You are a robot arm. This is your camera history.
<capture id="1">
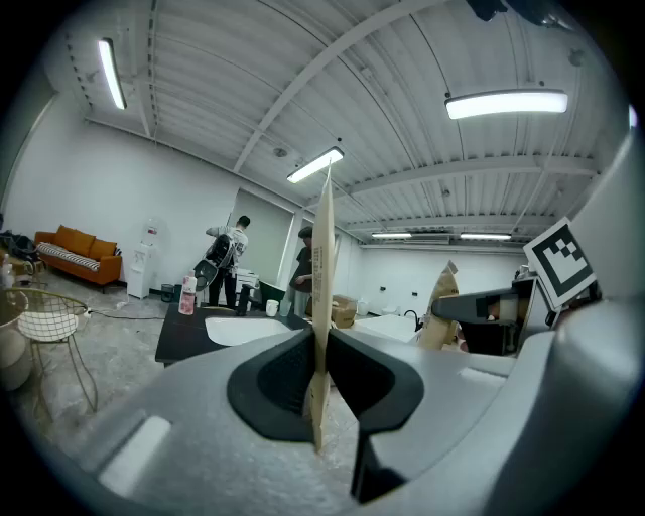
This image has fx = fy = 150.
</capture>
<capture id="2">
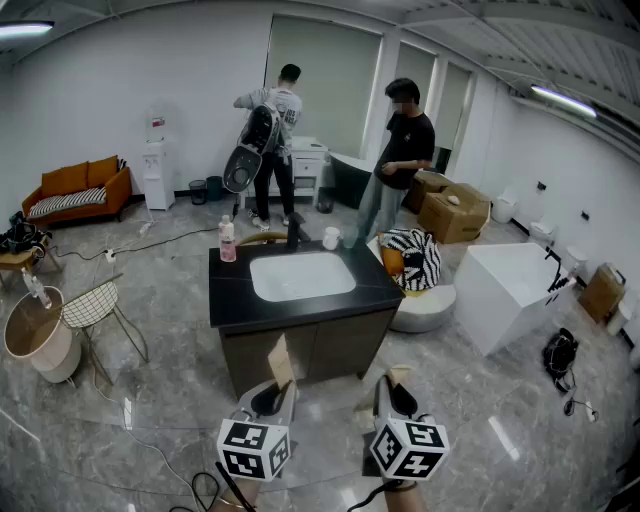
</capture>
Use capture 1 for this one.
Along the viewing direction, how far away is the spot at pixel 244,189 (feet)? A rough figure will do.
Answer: About 10 feet.
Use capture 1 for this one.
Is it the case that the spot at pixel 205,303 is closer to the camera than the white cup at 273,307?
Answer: No.
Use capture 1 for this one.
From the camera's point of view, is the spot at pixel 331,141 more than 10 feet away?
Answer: No.
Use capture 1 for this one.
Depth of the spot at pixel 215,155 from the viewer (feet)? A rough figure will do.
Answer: About 8 feet.
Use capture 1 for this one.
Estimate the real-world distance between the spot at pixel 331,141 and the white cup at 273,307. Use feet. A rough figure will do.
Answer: About 7 feet.
